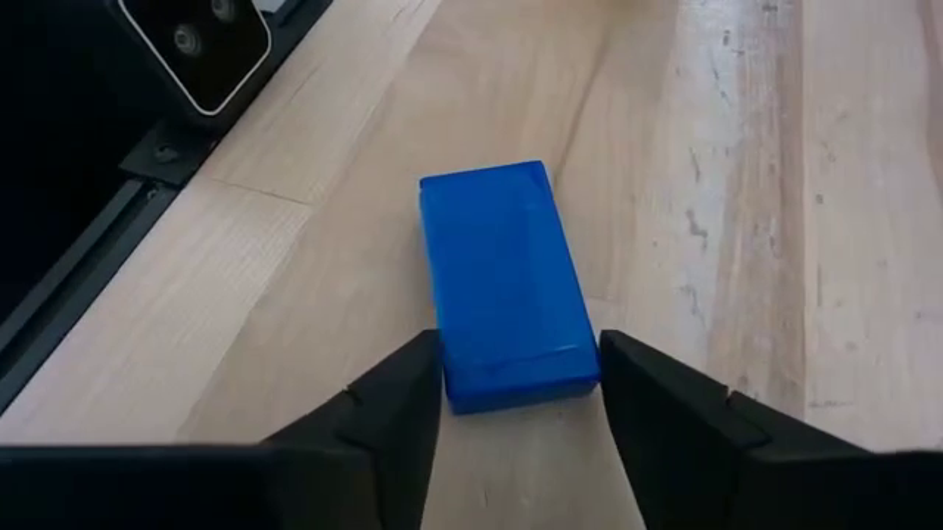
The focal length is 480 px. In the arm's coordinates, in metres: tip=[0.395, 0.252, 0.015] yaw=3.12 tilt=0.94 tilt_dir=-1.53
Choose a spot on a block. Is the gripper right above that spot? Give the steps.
Block: at (509, 280)
Where the gripper would land: (520, 349)
Gap right in the image ≈ -0.002 m
Gap up in the image ≈ 0.012 m
Image right, in the arm's axes = (cos(yaw), sin(yaw)) = (cos(3.12), sin(3.12)) = (-1.000, 0.022)
Image up, in the arm's axes = (-sin(yaw), cos(yaw)) = (-0.022, -1.000)
Move = gap right × image right + gap up × image up = -0.002 × (-1.000, 0.022) + 0.012 × (-0.022, -1.000) = (0.002, -0.012) m
Target = tip + move = (0.395, 0.252) + (0.002, -0.012) = (0.397, 0.240) m
Distance to move = √(0.002² + (-0.012)²) = 0.012 m
Lined up (within 0.02 m)? 0.012 < 0.02, so yes
